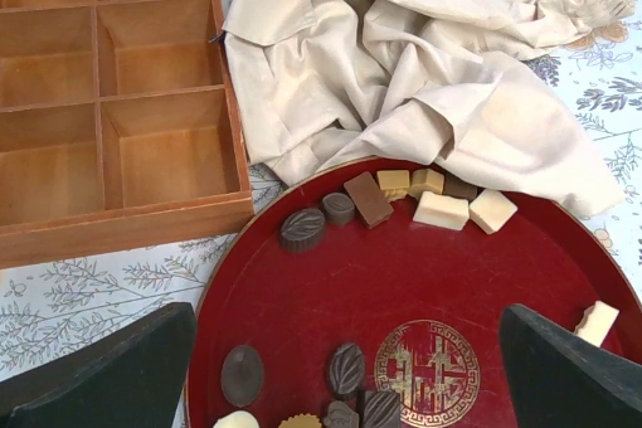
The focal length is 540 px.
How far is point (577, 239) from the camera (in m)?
0.38
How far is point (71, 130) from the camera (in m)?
0.37
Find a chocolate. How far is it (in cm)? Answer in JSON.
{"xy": [243, 364], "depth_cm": 32.3}
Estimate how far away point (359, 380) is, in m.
0.33
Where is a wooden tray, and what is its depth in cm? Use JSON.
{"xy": [405, 287], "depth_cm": 37.2}
